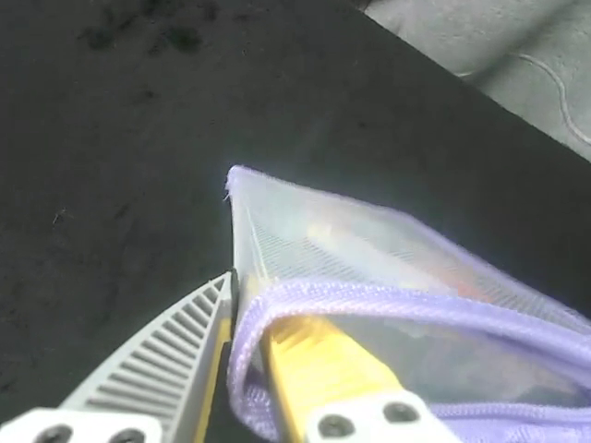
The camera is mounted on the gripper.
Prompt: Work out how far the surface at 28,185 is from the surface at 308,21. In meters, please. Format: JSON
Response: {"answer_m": 0.223}

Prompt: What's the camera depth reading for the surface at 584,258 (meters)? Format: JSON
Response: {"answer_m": 0.294}

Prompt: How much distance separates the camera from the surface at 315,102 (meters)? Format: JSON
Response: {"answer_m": 0.297}

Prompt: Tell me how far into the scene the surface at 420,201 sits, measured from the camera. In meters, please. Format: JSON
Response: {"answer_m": 0.291}

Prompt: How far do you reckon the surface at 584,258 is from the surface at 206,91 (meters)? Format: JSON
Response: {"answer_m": 0.288}

